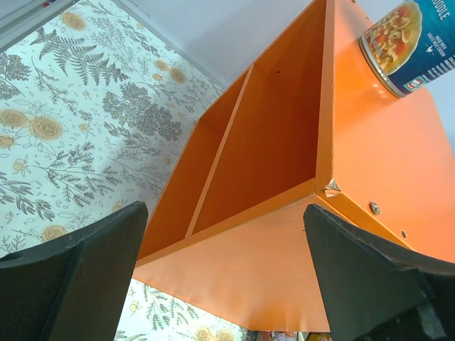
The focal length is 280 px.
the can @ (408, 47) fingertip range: 24.0 cm.
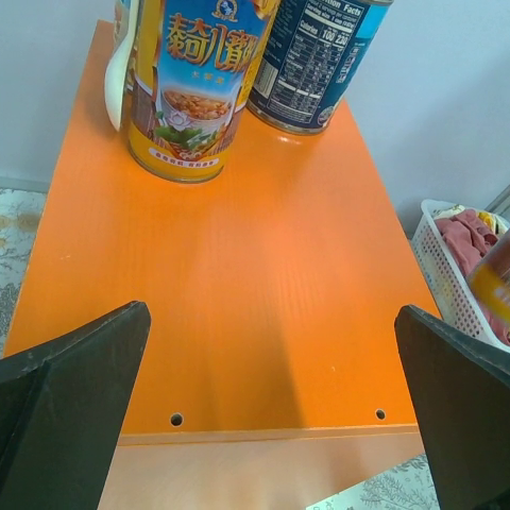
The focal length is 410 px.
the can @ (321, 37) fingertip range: 21.8 cm.
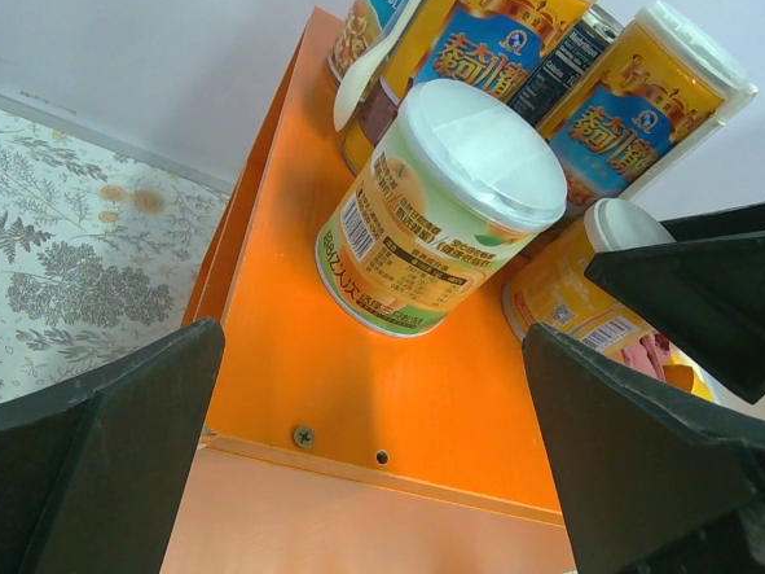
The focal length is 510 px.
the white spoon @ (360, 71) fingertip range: 16.3 cm.
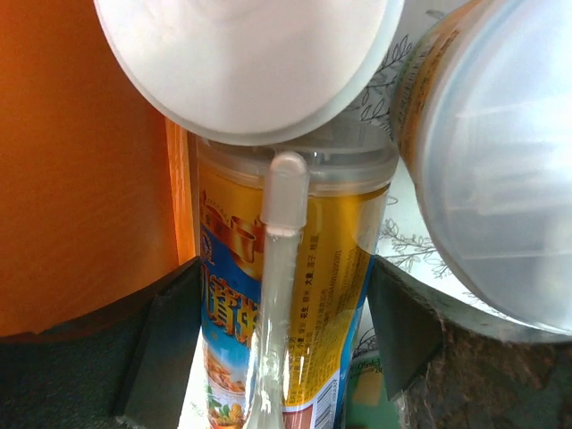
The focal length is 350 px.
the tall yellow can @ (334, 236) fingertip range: 5.5 cm.
